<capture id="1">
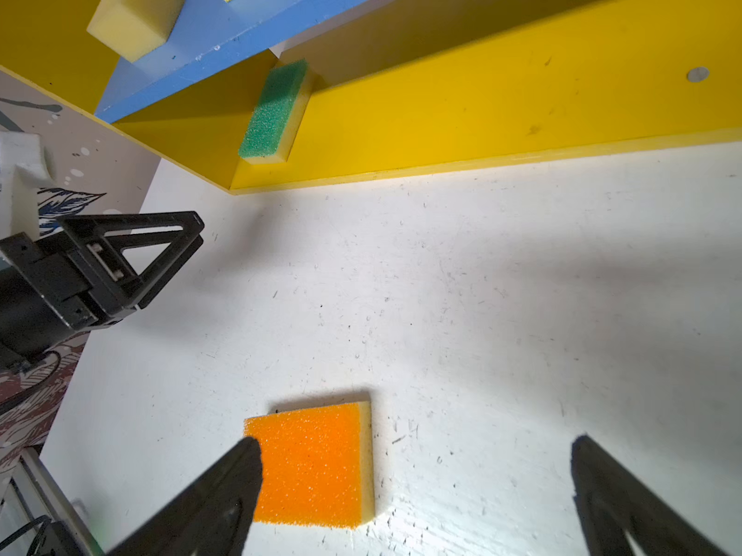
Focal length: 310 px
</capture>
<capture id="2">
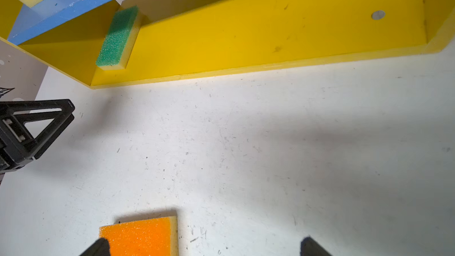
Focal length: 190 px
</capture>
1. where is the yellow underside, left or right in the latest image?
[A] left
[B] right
B
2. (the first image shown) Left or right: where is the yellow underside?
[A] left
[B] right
B
